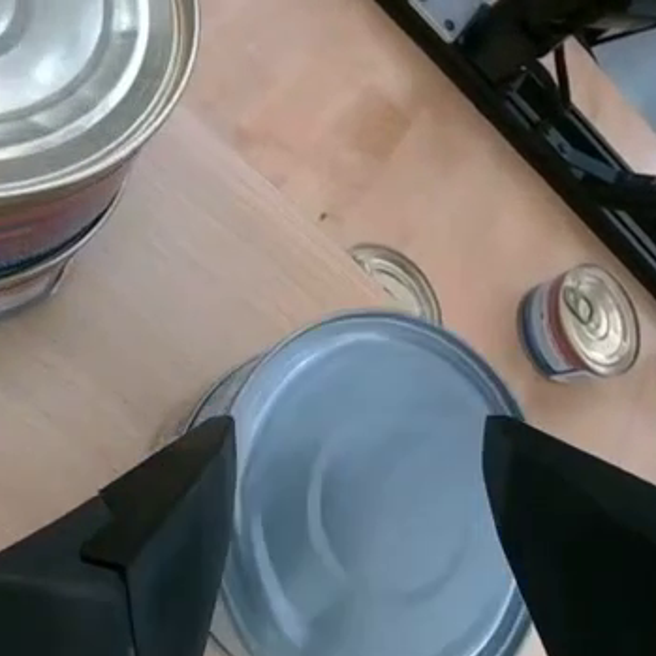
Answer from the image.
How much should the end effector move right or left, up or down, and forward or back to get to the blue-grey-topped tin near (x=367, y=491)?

right: 0.004 meters / down: 0.016 meters / forward: 0.011 meters

